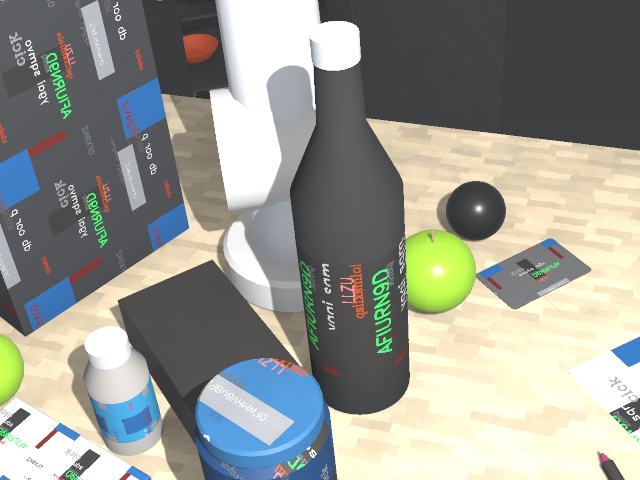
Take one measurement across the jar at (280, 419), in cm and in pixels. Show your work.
Real size ≈ 8.1 cm
Edge pixels: (196, 419), (330, 419)
Size in pixels = 330 - 196 = 134 px
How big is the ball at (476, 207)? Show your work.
Real size ≈ 5.2 cm
Edge pixels: (476, 181), (476, 240)
Size in pixels = 240 - 181 = 59 px
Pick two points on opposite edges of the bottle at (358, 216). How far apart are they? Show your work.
Real size ≈ 7.3 cm
Edge pixels: (293, 219), (403, 215)
Size in pixels = √((403 - 293)² + (219 - 215)²) = 110 px
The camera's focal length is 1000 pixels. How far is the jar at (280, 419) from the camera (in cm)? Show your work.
Depth = focal length · real size / size in pixels = 1000 · 8.1 / 134 = 60.4 cm
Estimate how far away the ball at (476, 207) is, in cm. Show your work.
Depth = focal length · real size / size in pixels = 1000 · 5.2 / 59 = 88.1 cm
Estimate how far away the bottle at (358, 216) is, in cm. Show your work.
Depth = focal length · real size / size in pixels = 1000 · 7.3 / 110 = 66.4 cm
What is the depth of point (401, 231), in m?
0.676
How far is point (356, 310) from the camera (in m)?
0.690
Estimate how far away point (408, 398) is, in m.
0.768
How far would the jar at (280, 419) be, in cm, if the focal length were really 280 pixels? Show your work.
Depth = focal length · real size / size in pixels = 280 · 8.1 / 134 = 16.9 cm
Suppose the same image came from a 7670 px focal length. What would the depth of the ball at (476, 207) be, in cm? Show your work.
Depth = focal length · real size / size in pixels = 7670 · 5.2 / 59 = 676.0 cm
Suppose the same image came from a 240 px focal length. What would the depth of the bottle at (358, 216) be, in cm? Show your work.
Depth = focal length · real size / size in pixels = 240 · 7.3 / 110 = 15.9 cm
